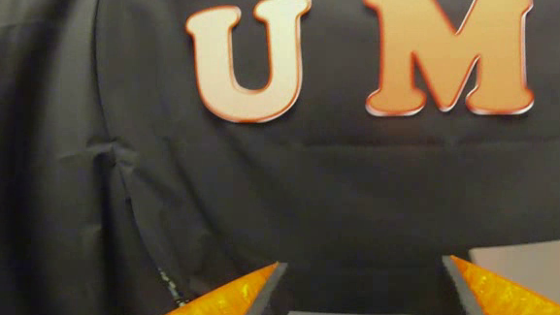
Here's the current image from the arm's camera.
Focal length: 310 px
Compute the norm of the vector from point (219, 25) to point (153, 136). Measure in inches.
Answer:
I'd say 15.1 inches.
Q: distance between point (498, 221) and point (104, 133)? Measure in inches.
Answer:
41.2 inches
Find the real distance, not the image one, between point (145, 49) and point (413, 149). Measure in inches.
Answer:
Straight line: 30.0 inches.
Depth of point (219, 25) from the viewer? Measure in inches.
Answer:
Roughly 26.7 inches.
